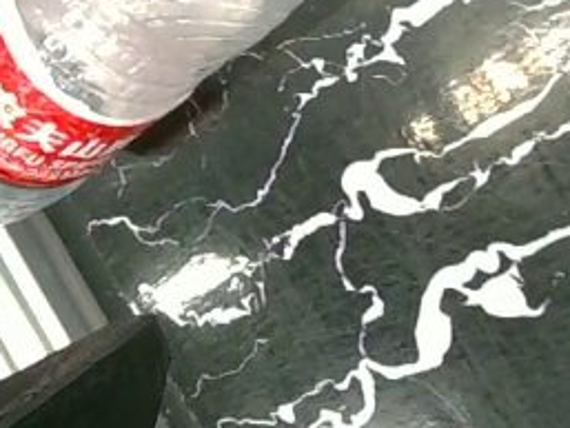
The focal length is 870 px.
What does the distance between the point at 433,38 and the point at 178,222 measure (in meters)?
0.118

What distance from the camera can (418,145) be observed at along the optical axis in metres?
0.240

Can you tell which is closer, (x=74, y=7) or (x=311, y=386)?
(x=74, y=7)

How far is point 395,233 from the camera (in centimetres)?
25.3

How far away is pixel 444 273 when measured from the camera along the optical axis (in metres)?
0.246

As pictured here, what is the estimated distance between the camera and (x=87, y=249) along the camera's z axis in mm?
339

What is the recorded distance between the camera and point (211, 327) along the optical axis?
1.015 ft

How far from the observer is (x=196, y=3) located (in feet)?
0.718

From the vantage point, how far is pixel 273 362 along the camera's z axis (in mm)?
297

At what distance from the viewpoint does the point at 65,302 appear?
0.357 metres

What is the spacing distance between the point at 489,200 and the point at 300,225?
6.6 centimetres

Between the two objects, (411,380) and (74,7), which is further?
(411,380)

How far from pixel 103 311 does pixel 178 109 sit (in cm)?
9.6

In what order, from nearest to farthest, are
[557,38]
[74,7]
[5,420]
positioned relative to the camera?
[5,420] < [557,38] < [74,7]

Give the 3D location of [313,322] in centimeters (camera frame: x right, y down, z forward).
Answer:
(1.0, 3.5, 28.1)

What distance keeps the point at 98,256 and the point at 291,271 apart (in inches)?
3.51

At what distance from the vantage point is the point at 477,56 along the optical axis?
22.2 cm

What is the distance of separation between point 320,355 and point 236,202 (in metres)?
0.057

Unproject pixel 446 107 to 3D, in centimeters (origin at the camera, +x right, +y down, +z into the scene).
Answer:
(4.4, -2.9, 23.1)

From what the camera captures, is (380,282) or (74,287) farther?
(74,287)

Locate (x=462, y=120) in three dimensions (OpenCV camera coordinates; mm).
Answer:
(48, -25, 230)

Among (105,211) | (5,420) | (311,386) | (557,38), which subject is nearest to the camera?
(5,420)

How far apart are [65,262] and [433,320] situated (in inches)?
6.43
